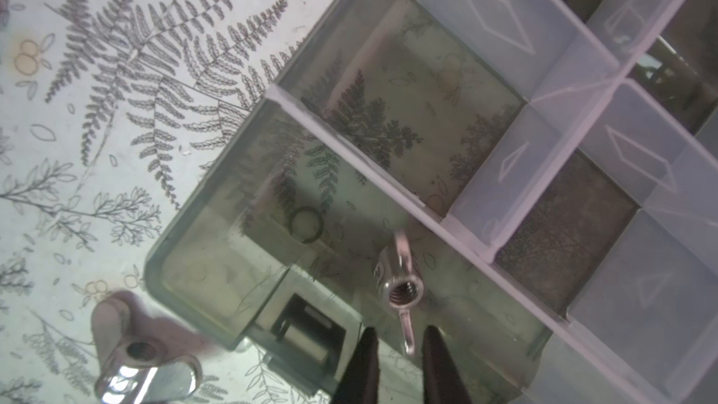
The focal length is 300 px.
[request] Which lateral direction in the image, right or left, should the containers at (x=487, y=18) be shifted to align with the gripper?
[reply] left
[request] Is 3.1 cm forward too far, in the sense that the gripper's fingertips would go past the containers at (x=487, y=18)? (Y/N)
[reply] N
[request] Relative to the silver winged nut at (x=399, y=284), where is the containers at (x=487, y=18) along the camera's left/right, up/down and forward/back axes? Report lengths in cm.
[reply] 3.1 cm right, then 9.4 cm up, then 1.5 cm back
